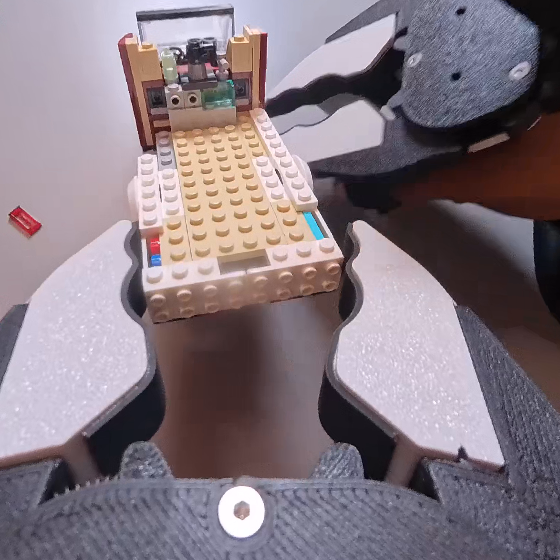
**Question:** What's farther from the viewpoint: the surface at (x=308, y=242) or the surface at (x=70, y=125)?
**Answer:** The surface at (x=70, y=125)

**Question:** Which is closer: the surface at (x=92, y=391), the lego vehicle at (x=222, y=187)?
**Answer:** The surface at (x=92, y=391)

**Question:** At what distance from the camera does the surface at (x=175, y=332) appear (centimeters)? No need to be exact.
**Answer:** Approx. 21 centimeters

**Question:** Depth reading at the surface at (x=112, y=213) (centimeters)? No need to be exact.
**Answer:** Approx. 21 centimeters

